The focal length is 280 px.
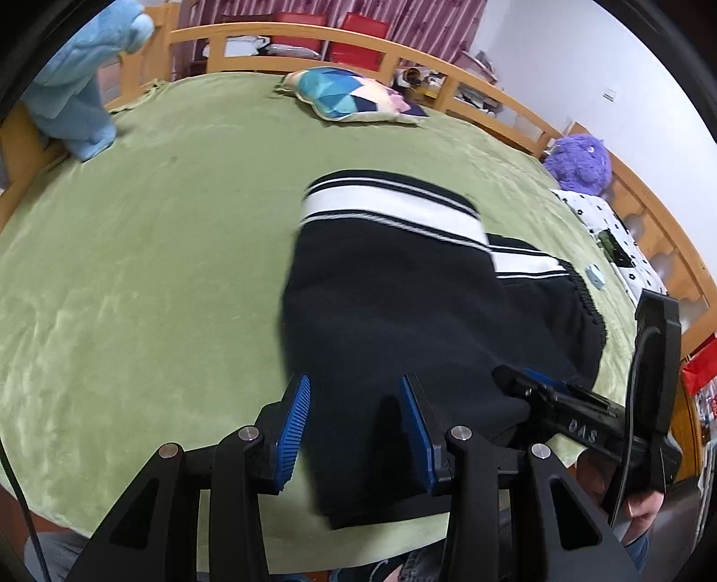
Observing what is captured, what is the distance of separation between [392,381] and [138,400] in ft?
0.593

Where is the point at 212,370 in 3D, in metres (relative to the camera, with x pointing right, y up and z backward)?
(-0.103, -0.044, -0.180)

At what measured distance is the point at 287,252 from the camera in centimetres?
26.3

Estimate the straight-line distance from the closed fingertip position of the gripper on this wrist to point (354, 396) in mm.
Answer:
27

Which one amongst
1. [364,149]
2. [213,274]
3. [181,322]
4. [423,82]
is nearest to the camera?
[181,322]

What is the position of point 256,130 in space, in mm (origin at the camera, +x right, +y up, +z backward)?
(-187, 350, -425)

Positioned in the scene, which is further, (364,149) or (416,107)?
(416,107)

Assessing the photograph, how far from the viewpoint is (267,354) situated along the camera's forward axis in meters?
0.199

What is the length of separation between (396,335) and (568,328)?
267mm

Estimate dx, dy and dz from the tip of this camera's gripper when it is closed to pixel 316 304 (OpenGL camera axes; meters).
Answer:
(-0.027, 0.039, -0.064)

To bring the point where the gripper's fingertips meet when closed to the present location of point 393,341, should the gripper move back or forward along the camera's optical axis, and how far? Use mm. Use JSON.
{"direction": "forward", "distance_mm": 52}

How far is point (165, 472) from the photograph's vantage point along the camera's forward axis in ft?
0.175

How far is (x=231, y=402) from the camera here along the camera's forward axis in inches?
6.75

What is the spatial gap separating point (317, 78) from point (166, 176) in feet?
1.573

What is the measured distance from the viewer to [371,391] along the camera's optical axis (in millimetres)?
154

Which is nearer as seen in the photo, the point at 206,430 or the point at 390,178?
the point at 206,430

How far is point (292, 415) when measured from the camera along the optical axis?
8.9 centimetres

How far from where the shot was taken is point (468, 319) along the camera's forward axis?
224 millimetres

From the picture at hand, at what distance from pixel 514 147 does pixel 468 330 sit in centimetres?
142.2

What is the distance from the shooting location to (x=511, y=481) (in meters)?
0.061

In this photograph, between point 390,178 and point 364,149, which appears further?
point 364,149

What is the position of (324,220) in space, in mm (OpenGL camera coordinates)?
(-24, 74, -218)

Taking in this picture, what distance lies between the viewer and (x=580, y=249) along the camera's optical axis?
0.576 meters

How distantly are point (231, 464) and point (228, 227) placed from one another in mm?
260

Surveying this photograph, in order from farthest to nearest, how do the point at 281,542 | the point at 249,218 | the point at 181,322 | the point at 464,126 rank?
the point at 464,126 → the point at 249,218 → the point at 181,322 → the point at 281,542

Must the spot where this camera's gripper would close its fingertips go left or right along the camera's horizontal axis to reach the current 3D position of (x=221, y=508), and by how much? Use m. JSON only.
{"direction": "left", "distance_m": 0.030}

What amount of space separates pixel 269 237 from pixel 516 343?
28.0 centimetres
